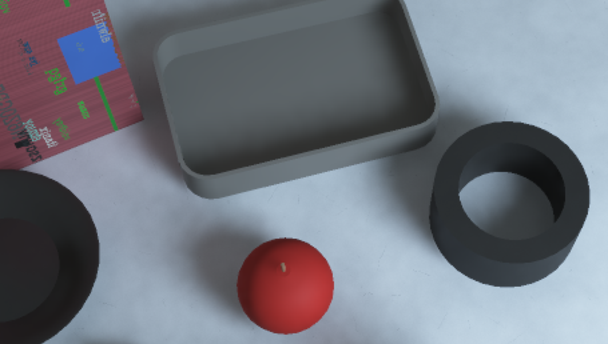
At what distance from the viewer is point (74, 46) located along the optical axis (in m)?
0.768

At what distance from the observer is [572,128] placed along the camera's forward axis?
2.856 ft

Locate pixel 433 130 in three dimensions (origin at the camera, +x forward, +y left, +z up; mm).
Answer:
(857, -97, 32)

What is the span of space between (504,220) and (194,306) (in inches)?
9.24

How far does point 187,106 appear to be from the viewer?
2.904 ft

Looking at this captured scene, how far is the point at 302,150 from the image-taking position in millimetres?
866

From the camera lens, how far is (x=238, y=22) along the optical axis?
88.4cm

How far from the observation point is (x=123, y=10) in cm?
92.8

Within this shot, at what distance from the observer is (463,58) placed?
90.1 centimetres

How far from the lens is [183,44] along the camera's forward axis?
35.14 inches

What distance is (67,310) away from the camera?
801 millimetres

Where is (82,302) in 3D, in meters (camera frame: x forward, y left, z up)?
(0.800, 0.152, -0.090)

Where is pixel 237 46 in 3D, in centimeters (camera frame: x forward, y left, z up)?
(90.7, 5.2, 9.9)
